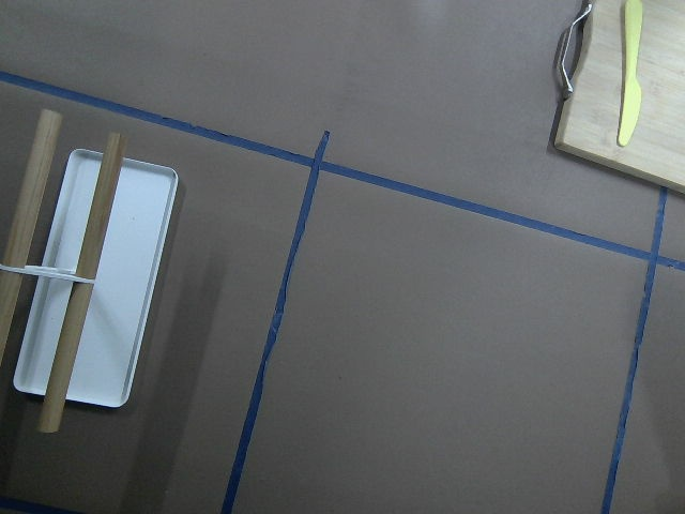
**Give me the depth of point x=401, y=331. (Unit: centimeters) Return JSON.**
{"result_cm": 52.9}

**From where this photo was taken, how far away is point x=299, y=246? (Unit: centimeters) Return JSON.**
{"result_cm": 52.2}

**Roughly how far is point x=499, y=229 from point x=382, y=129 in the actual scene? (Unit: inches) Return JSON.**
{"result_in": 6.7}

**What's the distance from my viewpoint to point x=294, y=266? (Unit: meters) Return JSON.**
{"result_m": 0.520}

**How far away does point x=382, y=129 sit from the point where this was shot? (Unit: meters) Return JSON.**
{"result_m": 0.544}

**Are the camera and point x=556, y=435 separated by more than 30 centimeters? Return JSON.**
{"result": true}

